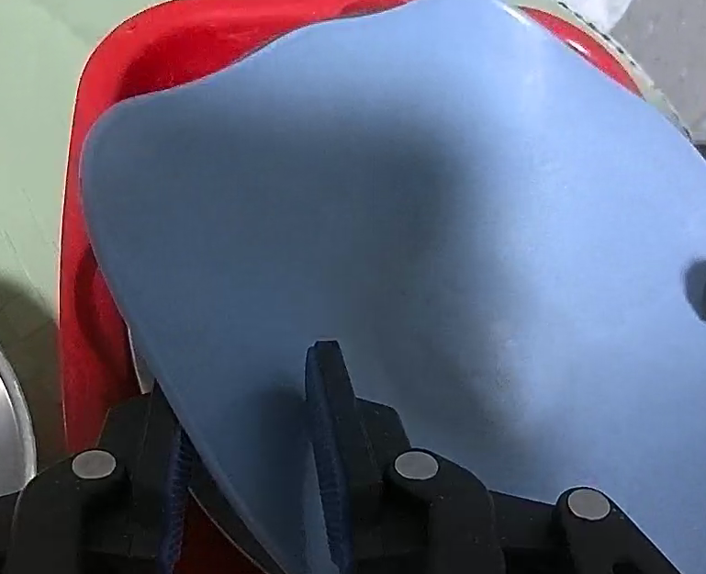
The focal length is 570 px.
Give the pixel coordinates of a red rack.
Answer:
(154, 84)

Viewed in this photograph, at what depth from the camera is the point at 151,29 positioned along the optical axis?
0.20 meters

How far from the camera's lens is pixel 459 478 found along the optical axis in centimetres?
8.2

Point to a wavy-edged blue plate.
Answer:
[430,231]

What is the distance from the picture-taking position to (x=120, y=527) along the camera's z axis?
7.2 cm

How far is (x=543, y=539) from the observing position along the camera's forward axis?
7.8 cm

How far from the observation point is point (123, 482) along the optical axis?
0.08 meters

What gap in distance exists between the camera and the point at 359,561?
0.07 meters
